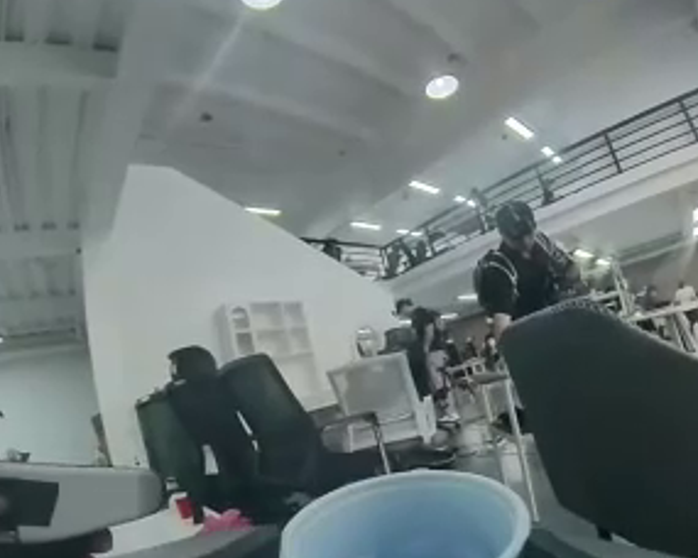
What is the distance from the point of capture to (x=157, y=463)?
231.9 cm

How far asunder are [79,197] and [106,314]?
0.94 m

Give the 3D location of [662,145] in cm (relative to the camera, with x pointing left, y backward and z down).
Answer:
(-437.8, -420.6, -215.0)

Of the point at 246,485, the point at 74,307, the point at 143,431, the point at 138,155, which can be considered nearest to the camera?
the point at 246,485

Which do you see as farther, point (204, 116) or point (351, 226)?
point (351, 226)

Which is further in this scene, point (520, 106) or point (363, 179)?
point (363, 179)

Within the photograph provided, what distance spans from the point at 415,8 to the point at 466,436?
6.17m

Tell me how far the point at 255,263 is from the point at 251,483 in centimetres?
328.8

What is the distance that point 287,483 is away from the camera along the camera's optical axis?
1.35 metres

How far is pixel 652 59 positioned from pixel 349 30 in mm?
4749

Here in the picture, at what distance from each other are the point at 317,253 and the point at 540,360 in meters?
5.00

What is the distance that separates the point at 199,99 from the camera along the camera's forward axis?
20.904 feet

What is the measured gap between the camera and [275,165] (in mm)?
8339

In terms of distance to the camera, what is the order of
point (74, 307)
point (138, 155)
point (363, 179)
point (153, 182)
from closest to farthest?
1. point (153, 182)
2. point (74, 307)
3. point (138, 155)
4. point (363, 179)

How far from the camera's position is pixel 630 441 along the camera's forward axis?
34.0 centimetres

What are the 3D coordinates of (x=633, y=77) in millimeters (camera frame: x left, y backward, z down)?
(-4254, -4613, -3409)

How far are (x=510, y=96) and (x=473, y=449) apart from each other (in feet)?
20.52

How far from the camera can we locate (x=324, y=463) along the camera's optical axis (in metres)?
1.33

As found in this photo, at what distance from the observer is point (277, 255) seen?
4.91 m

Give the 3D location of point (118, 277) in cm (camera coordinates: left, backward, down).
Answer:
(189.9, -291.1, -6.2)

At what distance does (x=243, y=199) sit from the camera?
8.84 meters

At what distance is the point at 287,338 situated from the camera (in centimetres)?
433.9

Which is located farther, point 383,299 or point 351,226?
point 351,226
